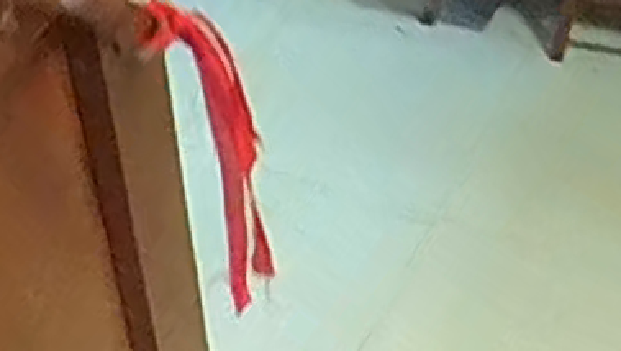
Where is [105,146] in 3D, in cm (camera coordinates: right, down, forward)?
(-10.7, -1.5, 54.7)

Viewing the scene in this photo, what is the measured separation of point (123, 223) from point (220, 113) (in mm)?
85

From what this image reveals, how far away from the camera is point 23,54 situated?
435mm

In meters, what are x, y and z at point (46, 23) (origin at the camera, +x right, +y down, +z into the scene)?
(-0.109, -0.063, 0.432)

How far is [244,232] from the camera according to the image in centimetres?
59.5

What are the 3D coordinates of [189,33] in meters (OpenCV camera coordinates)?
(-0.059, -0.069, 0.512)

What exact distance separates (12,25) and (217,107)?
139 mm

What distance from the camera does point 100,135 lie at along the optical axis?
1.773ft

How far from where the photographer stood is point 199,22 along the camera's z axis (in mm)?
518

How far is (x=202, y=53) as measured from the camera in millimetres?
522

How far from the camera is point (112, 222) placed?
57.2cm

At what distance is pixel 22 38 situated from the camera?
43.1cm

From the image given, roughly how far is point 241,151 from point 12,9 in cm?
16.7

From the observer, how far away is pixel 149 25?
0.500 m

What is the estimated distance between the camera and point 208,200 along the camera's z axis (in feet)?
2.060
